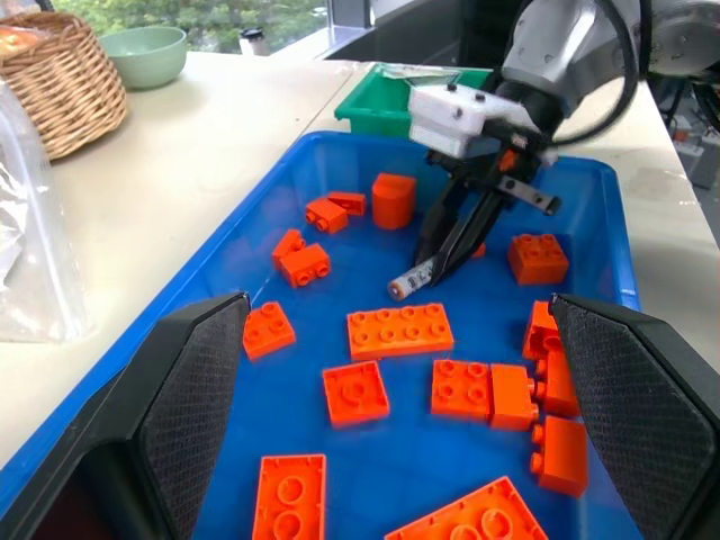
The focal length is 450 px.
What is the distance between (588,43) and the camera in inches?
9.38

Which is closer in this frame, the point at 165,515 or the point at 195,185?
the point at 165,515

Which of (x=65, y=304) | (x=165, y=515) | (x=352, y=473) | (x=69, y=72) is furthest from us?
(x=69, y=72)

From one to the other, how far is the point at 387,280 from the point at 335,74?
0.465m

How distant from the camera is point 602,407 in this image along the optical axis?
0.269 feet

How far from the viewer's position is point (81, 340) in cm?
29.5

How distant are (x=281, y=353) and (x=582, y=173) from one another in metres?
0.229

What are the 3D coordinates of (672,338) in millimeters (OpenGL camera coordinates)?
(51, -11, -72)

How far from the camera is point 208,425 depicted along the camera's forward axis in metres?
0.076

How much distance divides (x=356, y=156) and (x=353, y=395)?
0.647 feet

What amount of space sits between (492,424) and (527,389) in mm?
25

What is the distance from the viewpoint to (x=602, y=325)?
3.25 inches

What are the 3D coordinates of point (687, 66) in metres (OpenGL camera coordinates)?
(0.186, 0.117, -0.250)

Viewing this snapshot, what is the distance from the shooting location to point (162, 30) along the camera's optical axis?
0.675m

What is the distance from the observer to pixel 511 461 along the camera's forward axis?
8.28 inches

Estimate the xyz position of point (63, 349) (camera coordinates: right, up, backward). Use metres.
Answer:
(-0.198, -0.052, -0.291)

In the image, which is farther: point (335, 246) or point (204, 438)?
point (335, 246)

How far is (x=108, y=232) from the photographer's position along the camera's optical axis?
0.387 metres

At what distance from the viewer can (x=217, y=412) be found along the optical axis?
0.080 m

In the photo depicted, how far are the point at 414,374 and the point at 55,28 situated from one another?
0.580 meters

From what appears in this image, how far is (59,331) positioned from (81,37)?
34.2 centimetres

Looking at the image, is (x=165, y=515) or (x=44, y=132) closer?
(x=165, y=515)

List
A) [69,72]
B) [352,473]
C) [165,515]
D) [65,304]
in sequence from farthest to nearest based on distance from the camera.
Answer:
[69,72], [65,304], [352,473], [165,515]
